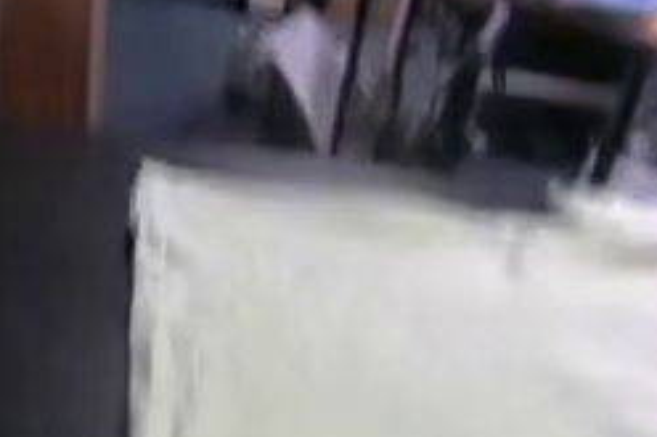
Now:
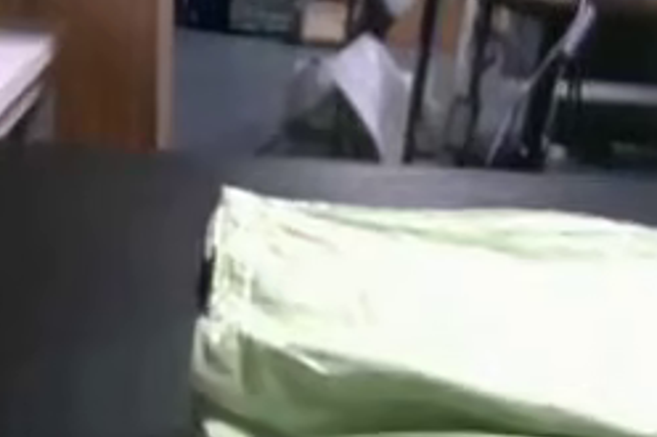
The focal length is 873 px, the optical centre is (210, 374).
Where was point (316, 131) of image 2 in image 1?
[252, 101]
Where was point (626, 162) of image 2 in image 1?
[541, 151]
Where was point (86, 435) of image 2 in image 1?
[4, 348]
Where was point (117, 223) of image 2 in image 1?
[40, 190]
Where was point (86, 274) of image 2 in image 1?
[11, 230]
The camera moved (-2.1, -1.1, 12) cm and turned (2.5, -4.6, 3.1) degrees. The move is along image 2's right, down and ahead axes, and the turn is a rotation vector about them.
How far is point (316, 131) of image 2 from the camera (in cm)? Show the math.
Same point in image 1: (252, 101)
Lens distortion: small
With the camera's turn undone = (252, 101) rotated by (-2.5, 4.6, -3.1) degrees = (308, 137)
Disparity in x = 308 - 316 = -8 px, too small to triangulate
Depth by eye: about 371.5 cm
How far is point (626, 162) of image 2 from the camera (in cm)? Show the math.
Same point in image 1: (541, 151)
Lens distortion: small
With the camera's turn undone = (541, 151) rotated by (-2.5, 4.6, -3.1) degrees = (608, 165)
Disparity in x = 608 - 626 = -18 px
Pixels from centre = 608 - 210 = 398 px
Depth = (focal length * move right - pixels from centre * move ahead) / disparity = (873 * (-2.1) - 398 * 12) / (-18) = (-1833.3 - 4776) / (-18) = -6609.3 / (-18) = 367.2 cm
